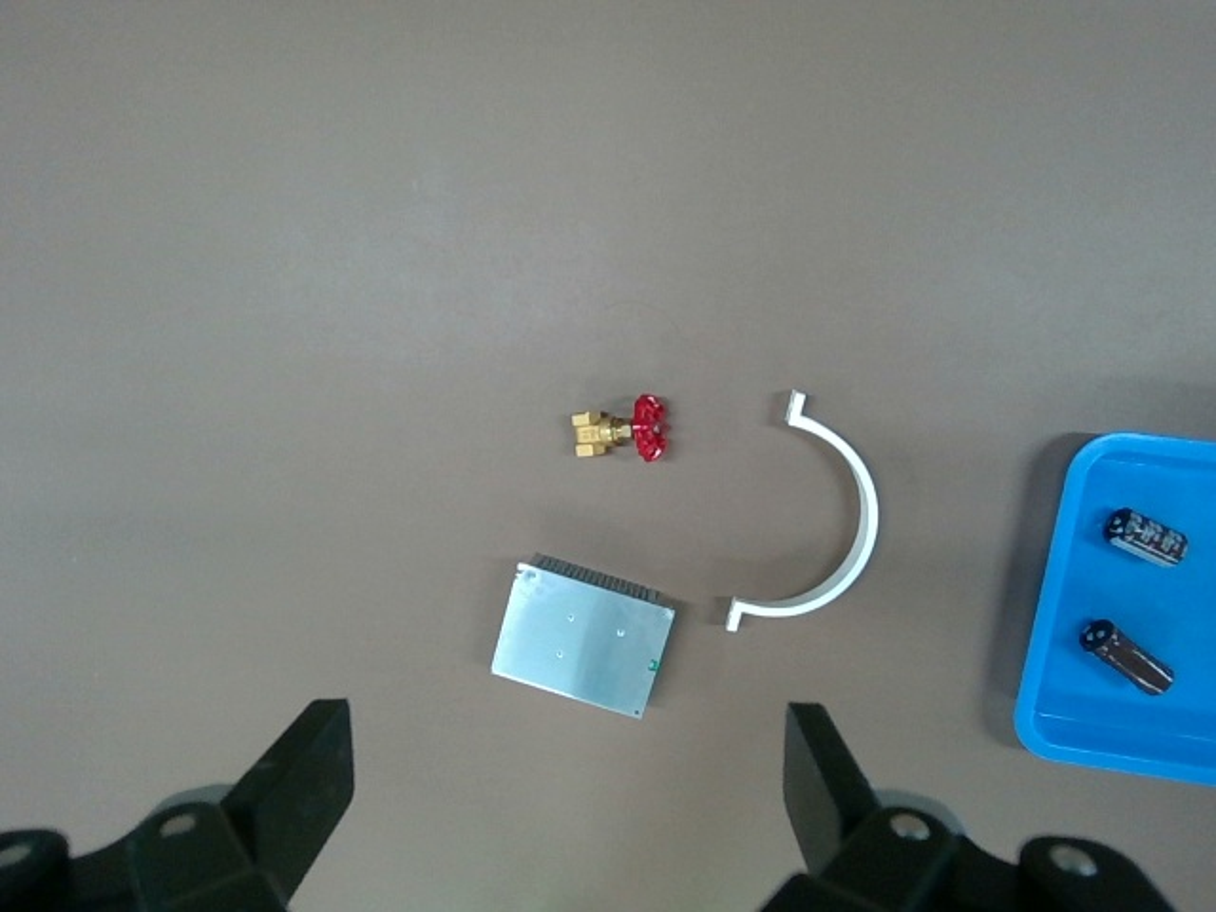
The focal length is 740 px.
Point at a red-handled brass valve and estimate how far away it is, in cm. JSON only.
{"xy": [601, 432], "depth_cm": 57.6}
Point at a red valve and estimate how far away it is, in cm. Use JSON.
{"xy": [648, 426], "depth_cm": 55.2}
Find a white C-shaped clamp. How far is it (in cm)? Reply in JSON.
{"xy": [829, 589], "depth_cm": 57.7}
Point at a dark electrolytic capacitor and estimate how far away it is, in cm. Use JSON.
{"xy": [1104, 637], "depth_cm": 56.1}
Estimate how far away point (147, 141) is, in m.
0.601
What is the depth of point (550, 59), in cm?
56.3
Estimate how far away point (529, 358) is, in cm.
59.8
